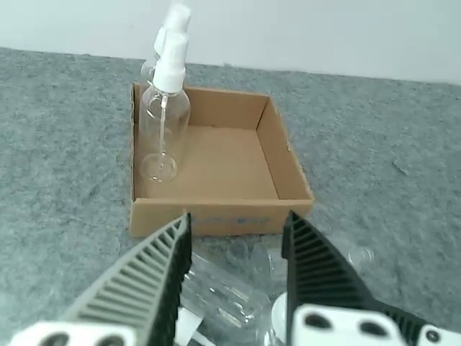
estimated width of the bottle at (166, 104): 5.2 cm.
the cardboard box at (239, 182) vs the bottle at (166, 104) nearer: The bottle.
